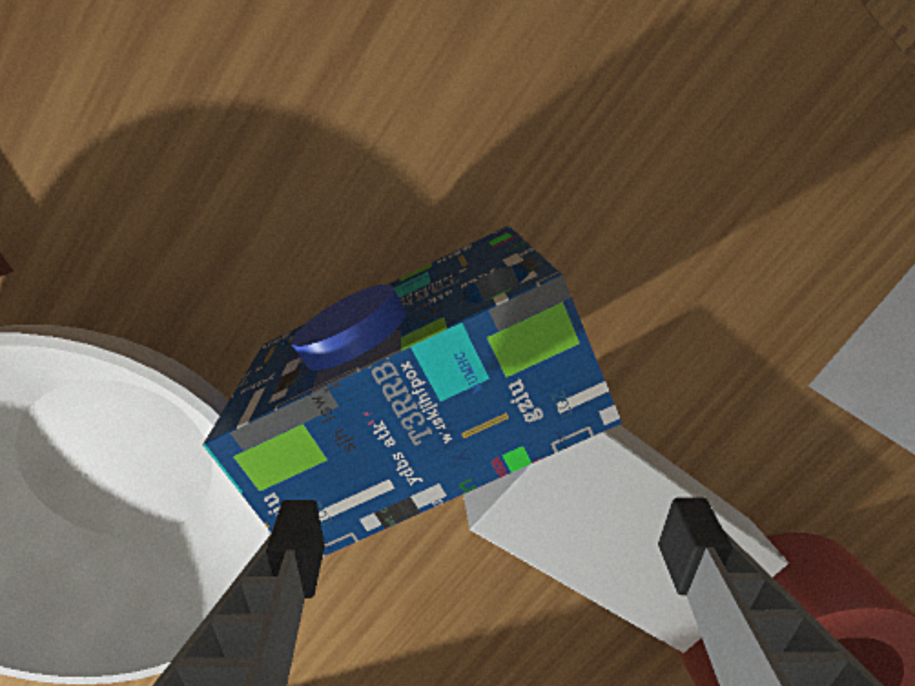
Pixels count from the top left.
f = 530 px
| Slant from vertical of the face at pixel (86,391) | 89 degrees |
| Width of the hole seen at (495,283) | 2.3cm |
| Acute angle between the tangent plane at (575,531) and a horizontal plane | 0 degrees |
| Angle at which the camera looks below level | 67 degrees |
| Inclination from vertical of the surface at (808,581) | 0 degrees |
